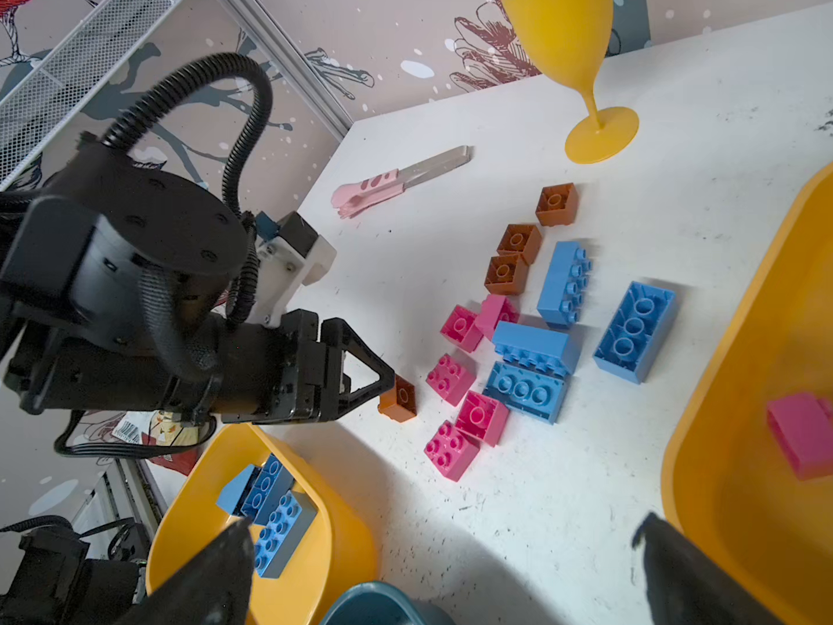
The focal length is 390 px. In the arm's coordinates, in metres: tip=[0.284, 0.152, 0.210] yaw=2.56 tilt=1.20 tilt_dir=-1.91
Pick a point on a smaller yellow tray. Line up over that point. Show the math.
Smaller yellow tray: at (350, 546)
Spot straight below the gripper: (622, 596)
Offset right in the picture ≈ -0.180 m
Offset up in the picture ≈ 0.035 m
Picture right, in the arm's axes = (cos(yaw), sin(yaw)) = (cos(2.56), sin(2.56)) = (-0.836, 0.549)
Picture up, in the arm's axes = (-sin(yaw), cos(yaw)) = (-0.549, -0.836)
Move = offset right × picture right + offset up × picture up = -0.180 × (-0.836, 0.549) + 0.035 × (-0.549, -0.836) = (0.131, -0.128) m
Target = tip + move = (0.284, 0.152) + (0.131, -0.128) = (0.415, 0.024) m
Distance to move = √(0.131² + (-0.128)²) = 0.183 m
Lined up already (within 0.02 m)? 0.183 ≥ 0.02, so no
